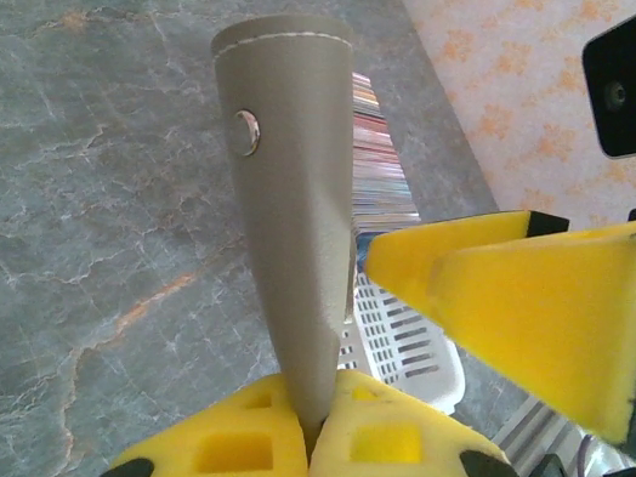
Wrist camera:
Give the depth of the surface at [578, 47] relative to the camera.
approx. 63.9 cm
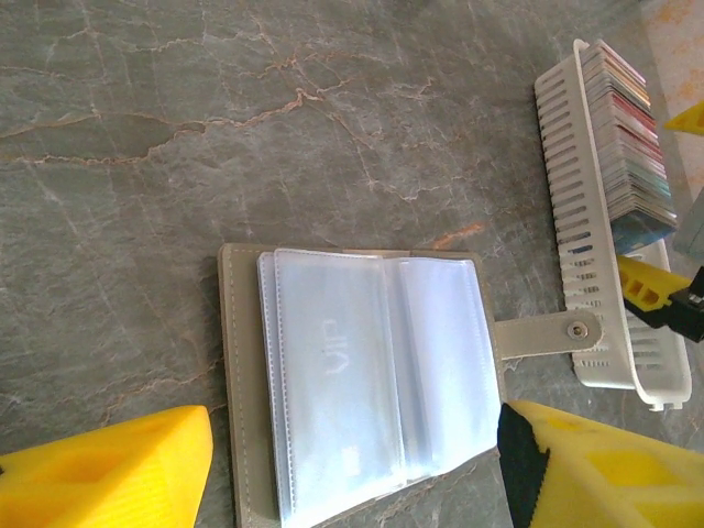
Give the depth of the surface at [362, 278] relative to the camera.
approx. 18.1 cm
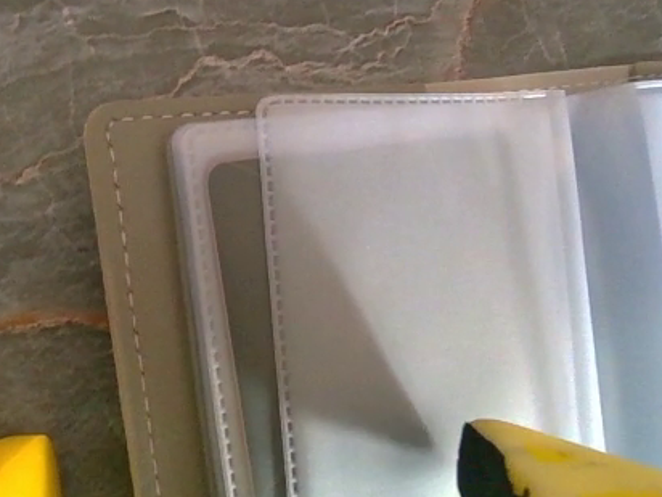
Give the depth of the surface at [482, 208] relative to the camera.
approx. 10.6 cm
